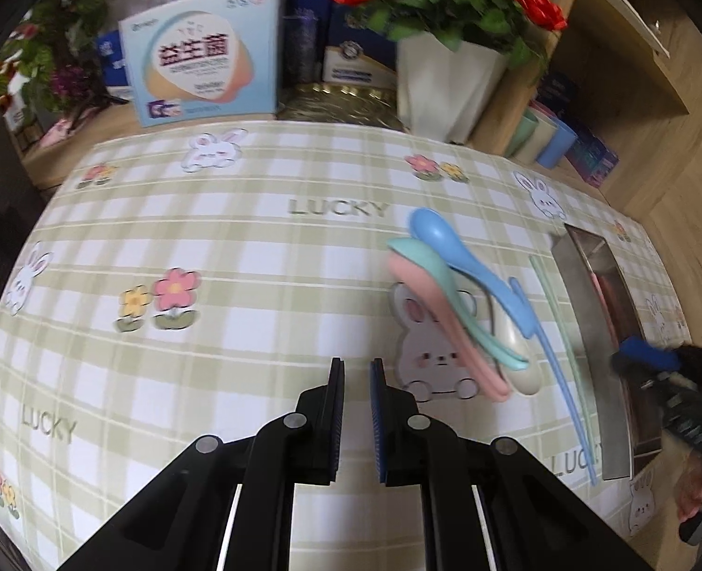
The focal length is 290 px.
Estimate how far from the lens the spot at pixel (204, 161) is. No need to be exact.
11 in.
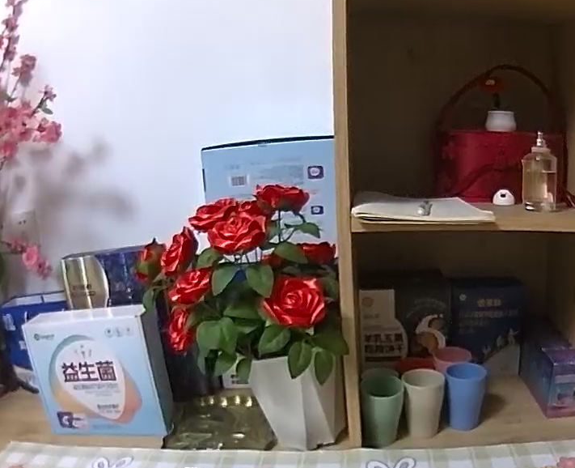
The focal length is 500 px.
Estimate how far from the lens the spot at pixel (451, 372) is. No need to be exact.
31 in.
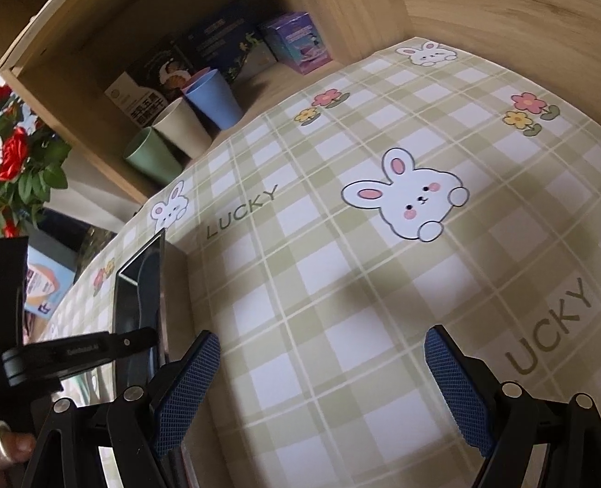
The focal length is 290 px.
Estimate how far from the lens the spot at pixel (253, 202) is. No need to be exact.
11 in.
